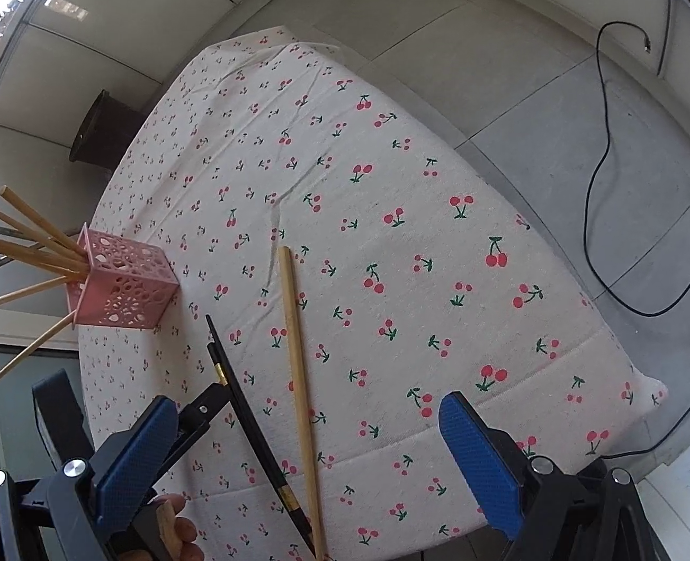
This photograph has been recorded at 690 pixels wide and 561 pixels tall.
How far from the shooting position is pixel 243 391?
23.6 cm

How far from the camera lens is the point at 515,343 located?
0.15 m

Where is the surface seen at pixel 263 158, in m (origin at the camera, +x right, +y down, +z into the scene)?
(-0.071, -0.111, 0.274)

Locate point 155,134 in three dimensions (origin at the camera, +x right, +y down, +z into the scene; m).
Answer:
(-0.283, -0.234, 0.406)

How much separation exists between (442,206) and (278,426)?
18.5 centimetres

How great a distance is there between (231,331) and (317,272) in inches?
3.64

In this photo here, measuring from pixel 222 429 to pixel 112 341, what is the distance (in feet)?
0.85

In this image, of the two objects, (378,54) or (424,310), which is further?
(378,54)

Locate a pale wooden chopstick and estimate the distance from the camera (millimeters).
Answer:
(299, 392), 207 millimeters

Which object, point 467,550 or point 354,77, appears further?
point 467,550

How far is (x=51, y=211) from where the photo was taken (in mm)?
675

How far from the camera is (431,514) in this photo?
0.502 feet

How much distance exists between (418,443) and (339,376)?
0.216ft

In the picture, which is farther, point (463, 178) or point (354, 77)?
point (354, 77)

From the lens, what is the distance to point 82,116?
2.606 ft

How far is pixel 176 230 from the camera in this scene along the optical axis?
324mm

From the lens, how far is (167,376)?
0.29 meters

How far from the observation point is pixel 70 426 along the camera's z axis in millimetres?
130

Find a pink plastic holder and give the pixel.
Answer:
(123,287)
